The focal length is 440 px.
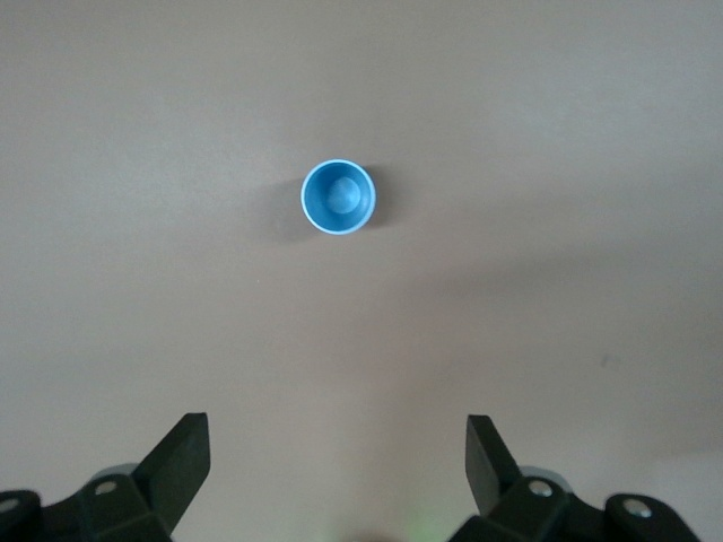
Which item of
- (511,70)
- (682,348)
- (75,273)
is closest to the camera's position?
(511,70)

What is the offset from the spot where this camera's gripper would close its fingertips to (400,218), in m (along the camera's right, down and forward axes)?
(0.056, -0.136, 0.403)

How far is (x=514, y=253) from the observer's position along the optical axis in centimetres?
57.9

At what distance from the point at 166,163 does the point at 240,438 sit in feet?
1.287

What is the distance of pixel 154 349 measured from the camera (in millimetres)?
599

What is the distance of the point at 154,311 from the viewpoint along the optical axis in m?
0.587

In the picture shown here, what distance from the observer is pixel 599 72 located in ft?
1.747

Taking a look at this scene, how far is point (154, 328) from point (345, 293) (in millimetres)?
264

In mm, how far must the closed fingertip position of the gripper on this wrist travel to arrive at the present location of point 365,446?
508

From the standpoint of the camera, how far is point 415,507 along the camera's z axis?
2.166 feet

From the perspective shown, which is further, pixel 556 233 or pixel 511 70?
pixel 556 233

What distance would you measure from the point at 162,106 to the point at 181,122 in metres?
0.029

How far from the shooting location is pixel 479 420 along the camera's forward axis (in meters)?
0.144

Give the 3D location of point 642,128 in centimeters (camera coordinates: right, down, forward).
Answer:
(35.0, -18.7, 54.7)

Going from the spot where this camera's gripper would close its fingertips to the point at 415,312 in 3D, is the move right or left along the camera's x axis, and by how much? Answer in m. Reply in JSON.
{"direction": "right", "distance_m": 0.078}

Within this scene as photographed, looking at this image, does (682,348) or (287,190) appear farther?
(682,348)

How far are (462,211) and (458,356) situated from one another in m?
0.200

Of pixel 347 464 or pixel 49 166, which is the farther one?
pixel 347 464

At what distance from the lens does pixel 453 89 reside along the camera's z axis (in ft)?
1.753

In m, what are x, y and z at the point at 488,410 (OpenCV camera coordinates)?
(0.178, 0.194, 0.628)

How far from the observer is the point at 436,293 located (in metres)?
0.589

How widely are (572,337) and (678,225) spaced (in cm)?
20.1

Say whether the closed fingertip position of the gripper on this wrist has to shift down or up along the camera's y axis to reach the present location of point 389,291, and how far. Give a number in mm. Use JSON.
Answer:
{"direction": "up", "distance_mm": 41}

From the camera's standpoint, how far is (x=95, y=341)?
0.595 meters

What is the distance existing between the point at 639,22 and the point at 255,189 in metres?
0.508

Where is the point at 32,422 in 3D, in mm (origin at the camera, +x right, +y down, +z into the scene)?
(-474, 210, 619)

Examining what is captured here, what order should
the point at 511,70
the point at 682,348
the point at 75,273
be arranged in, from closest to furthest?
the point at 511,70 → the point at 75,273 → the point at 682,348
